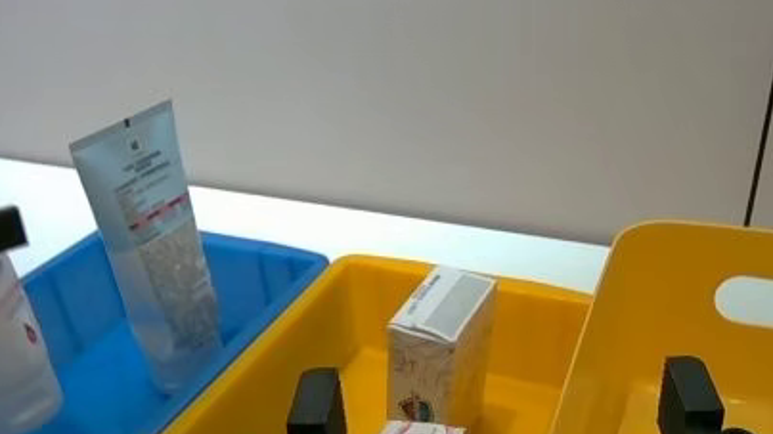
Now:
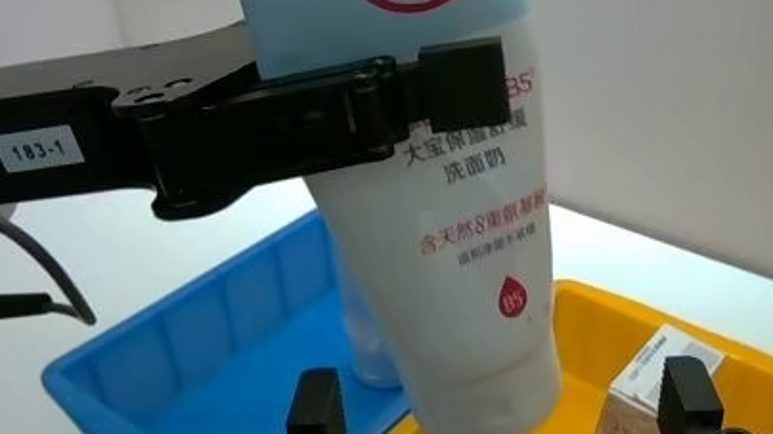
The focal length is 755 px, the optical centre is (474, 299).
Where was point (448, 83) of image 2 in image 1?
moved
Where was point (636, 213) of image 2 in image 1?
[421, 199]
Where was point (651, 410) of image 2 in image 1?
[430, 334]
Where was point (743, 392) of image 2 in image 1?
[528, 323]
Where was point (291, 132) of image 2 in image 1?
moved
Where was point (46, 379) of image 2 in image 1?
out of view
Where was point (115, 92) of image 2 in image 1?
moved
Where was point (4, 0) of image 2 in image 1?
out of view
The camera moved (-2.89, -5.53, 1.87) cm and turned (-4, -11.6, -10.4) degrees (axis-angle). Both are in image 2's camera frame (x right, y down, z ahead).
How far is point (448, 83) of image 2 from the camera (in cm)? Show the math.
Same point in image 1: it moved, so can't triangulate
Estimated depth ≈ 15.1 cm
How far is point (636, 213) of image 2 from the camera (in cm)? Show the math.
Same point in image 1: (421, 199)
Lens distortion: small
Corrected for the turn = (421, 199) rotated by (4, 11.6, 10.4) degrees = (598, 150)
Shift in y = 150 - 213 = -63 px
Pixels from centre = 150 - 299 = -149 px
Depth = (focal length * move down - pixels from centre * move ahead) / shift = (755 * (-5.53) - (-149) * 1.87) / (-63) = (-4175.15 - (-278.63)) / (-63) = -3896.52 / (-63) = 61.8 cm
